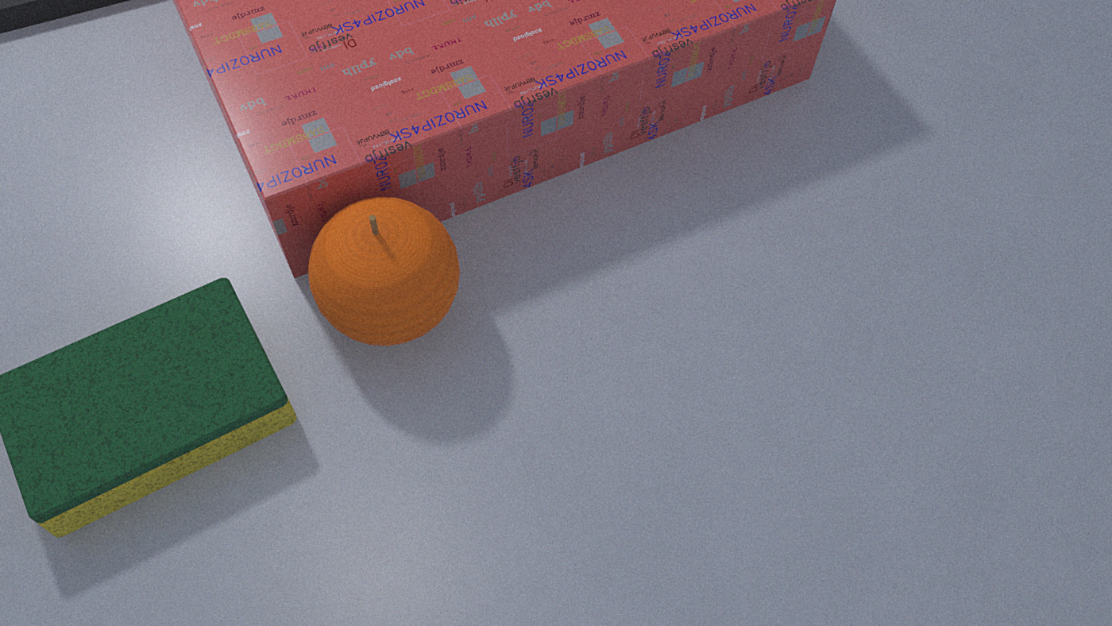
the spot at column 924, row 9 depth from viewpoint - 54cm
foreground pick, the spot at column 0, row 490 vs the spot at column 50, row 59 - the spot at column 0, row 490
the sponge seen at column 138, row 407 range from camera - 39cm
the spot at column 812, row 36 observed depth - 48cm
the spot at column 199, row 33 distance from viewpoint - 44cm
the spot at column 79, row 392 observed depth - 39cm
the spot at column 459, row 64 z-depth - 43cm
